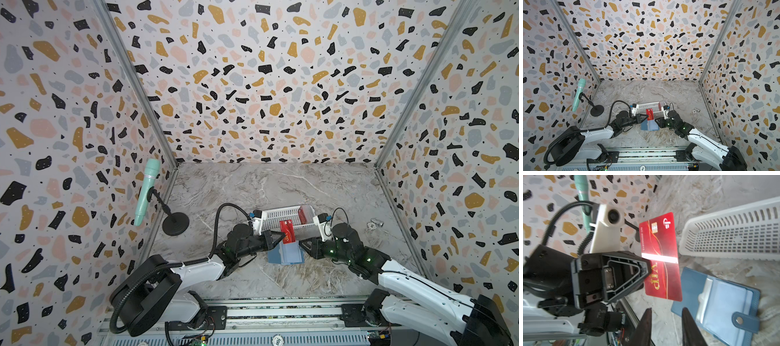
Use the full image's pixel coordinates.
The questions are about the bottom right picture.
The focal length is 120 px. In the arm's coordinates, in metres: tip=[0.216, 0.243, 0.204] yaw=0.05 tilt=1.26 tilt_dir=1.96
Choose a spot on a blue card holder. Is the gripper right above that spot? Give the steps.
Blue card holder: at (719, 306)
Where the gripper would land: (735, 326)
Gap right in the picture ~ -0.031 m
Gap up in the picture ~ 0.037 m
Picture right, in the arm's axes = (cos(yaw), sin(yaw)) = (cos(0.05), sin(0.05)) = (0.999, 0.050)
Picture up, in the arm's axes = (-sin(yaw), cos(yaw)) = (-0.050, 0.999)
Move = gap right * picture right + gap up * picture up = -0.031 * (0.999, 0.050) + 0.037 * (-0.050, 0.999) = (-0.033, 0.035) m
Target = tip + move = (0.216, 0.243) + (-0.033, 0.035) = (0.183, 0.278) m
Length of the move = sqrt((-0.033)**2 + 0.035**2) = 0.048 m
Lined up (within 0.02 m)? 0.048 >= 0.02, so no
